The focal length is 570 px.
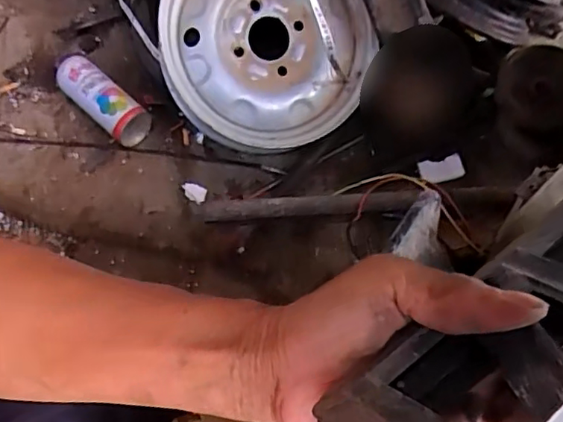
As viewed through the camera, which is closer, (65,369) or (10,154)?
(65,369)

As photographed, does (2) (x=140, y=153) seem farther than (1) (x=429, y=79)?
Yes

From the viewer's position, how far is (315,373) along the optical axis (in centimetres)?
22.4

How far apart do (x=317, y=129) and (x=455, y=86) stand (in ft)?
0.651

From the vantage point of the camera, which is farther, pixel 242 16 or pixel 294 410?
pixel 242 16

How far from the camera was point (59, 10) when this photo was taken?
1048mm

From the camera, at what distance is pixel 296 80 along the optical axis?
0.874m

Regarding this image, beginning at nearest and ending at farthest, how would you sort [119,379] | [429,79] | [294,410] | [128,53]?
[294,410]
[119,379]
[429,79]
[128,53]

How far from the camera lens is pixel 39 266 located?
0.280 metres

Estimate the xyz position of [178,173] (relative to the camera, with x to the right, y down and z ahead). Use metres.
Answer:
(-0.161, -0.055, 0.896)

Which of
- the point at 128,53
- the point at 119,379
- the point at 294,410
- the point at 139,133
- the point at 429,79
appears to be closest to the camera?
the point at 294,410

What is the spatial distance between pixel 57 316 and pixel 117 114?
2.090 ft

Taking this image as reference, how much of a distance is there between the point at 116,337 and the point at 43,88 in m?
0.796

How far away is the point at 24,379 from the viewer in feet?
0.866

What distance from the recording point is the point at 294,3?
836 mm

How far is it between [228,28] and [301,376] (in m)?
0.711

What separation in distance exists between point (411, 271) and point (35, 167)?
824 millimetres

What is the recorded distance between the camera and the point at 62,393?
0.878 feet

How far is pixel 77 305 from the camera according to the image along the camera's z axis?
26.6cm

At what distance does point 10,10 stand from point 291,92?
20.31 inches

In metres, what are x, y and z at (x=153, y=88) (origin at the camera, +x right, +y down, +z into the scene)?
(-0.207, -0.191, 0.944)

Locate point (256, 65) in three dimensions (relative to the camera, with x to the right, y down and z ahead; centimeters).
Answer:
(-3.7, -20.5, 86.6)

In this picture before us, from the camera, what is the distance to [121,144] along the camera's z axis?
89.7 cm
